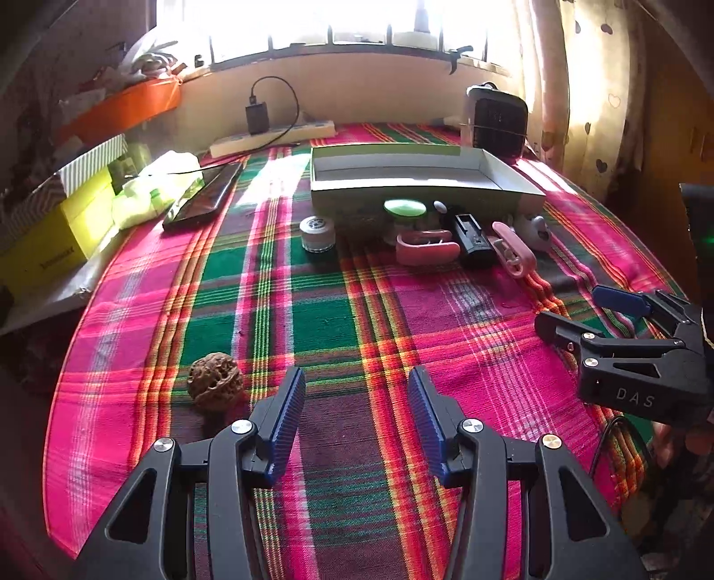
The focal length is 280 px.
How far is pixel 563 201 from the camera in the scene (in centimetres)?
30.7

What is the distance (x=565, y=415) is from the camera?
0.373 feet

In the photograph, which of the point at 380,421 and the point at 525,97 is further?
the point at 525,97

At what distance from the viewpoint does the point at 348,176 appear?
0.307 meters

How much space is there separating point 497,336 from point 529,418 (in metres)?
0.056

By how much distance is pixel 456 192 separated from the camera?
0.719ft

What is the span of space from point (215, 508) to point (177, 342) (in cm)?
14.3

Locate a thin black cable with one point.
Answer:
(603,440)

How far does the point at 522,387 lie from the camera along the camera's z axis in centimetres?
12.9

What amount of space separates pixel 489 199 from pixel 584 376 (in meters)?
0.192

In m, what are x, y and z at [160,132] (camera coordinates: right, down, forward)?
(-0.414, -0.360, 0.384)

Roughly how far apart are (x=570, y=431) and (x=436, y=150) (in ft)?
1.151

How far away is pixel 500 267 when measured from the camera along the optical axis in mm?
198

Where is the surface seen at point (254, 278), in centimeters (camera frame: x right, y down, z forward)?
(-7.6, -1.9, 19.4)

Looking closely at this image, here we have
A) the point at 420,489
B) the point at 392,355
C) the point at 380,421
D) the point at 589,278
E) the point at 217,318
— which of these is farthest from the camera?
the point at 589,278

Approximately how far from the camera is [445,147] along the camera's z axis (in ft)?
1.039

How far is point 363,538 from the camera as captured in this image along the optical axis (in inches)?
3.33

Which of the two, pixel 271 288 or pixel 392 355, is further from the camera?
pixel 271 288
